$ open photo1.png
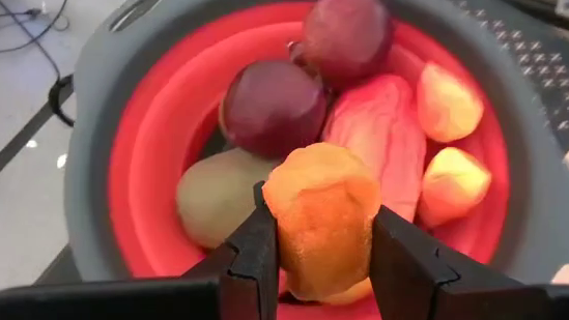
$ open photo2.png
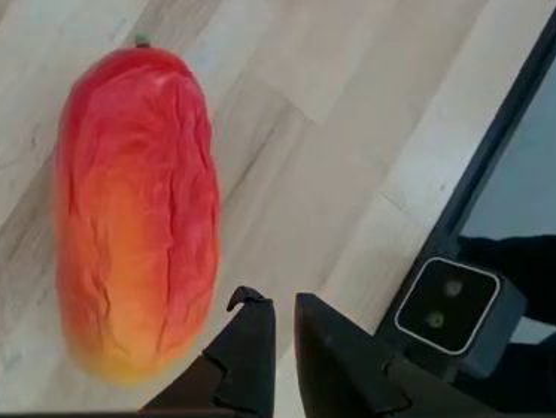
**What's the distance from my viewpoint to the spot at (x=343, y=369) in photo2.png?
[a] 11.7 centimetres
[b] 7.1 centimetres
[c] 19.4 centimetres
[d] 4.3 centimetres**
[b]

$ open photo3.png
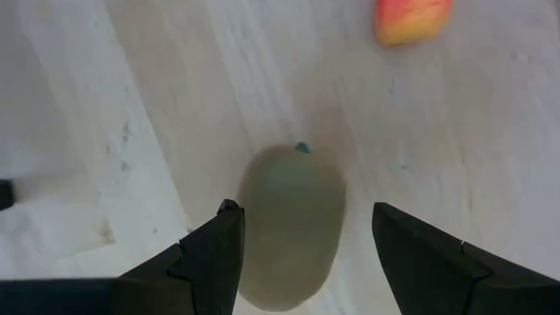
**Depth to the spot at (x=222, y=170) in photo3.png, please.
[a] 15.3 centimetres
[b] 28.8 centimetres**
[a]

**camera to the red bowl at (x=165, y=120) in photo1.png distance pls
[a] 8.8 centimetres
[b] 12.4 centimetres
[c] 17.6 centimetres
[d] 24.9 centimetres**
[c]

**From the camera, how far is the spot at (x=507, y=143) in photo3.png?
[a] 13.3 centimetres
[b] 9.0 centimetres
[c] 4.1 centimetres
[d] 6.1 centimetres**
[a]

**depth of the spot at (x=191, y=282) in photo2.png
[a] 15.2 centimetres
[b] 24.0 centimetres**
[a]

